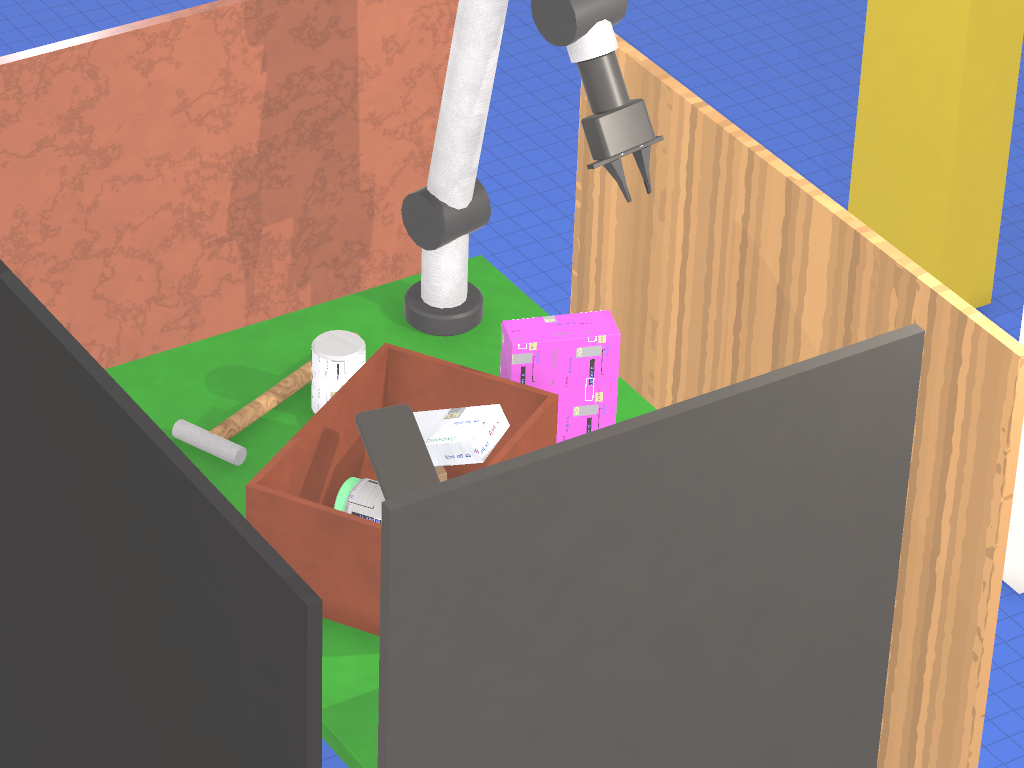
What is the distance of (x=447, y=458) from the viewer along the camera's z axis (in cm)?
492.7

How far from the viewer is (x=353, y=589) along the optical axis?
4.795 metres

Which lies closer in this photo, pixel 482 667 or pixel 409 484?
pixel 482 667

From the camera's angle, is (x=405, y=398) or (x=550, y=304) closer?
(x=405, y=398)

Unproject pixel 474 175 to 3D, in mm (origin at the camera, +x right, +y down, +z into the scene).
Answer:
(-53, -293, 5286)

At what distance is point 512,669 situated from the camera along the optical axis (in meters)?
4.553

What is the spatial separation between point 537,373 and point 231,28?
2.202ft

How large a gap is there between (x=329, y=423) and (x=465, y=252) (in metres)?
0.510

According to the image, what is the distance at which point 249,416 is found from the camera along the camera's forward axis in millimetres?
5183

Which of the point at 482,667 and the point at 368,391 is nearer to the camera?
the point at 482,667

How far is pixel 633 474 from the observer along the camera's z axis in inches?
177.08

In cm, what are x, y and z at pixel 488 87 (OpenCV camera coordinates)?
(-3.2, -40.8, 517.7)

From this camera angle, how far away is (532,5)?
496.7 cm

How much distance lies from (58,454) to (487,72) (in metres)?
0.812

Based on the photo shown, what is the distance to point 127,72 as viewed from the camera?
5160 millimetres

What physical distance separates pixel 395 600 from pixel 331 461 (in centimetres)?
63.7

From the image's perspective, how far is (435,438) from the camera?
493.4 centimetres
